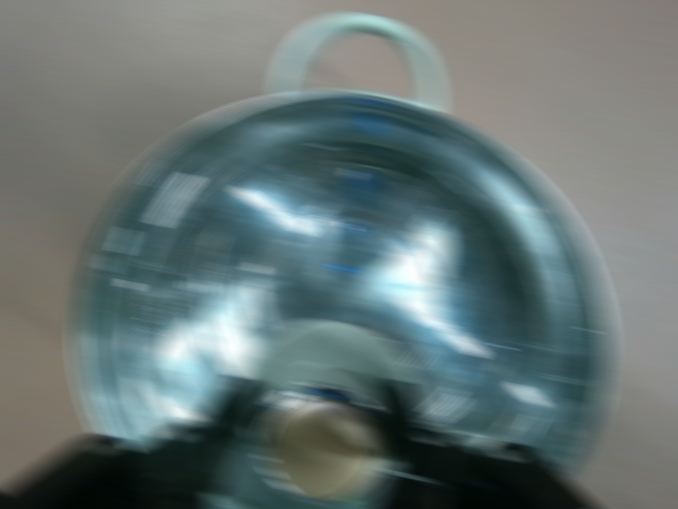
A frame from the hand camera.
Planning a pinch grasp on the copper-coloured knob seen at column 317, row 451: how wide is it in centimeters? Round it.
4 centimetres.
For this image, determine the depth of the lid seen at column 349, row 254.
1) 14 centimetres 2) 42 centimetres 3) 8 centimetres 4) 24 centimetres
4)
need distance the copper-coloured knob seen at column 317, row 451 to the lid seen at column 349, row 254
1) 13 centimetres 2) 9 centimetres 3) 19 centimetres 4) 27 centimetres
1)
